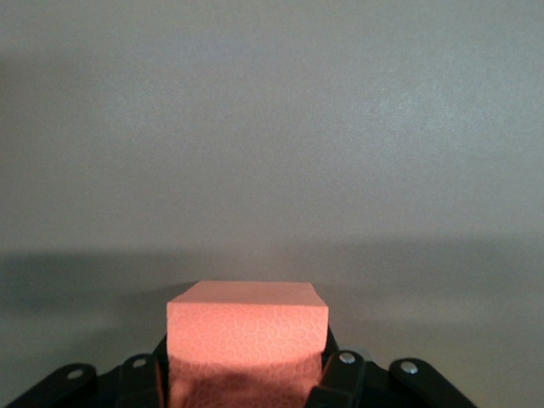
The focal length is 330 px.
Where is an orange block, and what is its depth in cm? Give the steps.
Pixel: (246, 342)
Opposite edges: (167, 344), (325, 344)
Apparent span = 325 - 167 = 158 px
Physical span ≈ 5.8 cm
Distance from the camera = focal length × physical span / apparent span = 330 × 5.8 / 158 = 12.1 cm
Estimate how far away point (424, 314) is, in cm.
18.5
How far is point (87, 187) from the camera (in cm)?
17.9
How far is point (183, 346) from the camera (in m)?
0.118
